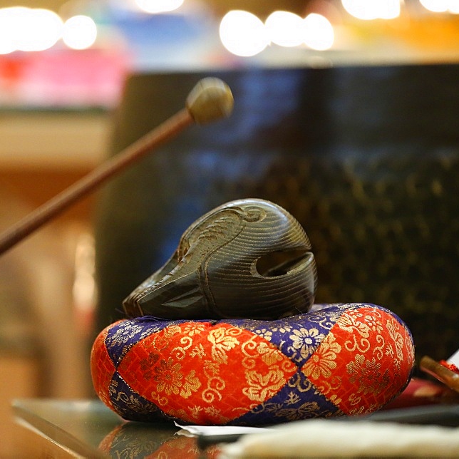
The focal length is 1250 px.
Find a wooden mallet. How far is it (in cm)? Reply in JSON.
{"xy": [193, 111], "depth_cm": 89.0}
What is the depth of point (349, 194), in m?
1.024
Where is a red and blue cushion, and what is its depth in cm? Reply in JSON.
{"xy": [253, 366], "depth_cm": 71.0}
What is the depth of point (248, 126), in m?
1.096
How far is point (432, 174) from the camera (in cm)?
98.7
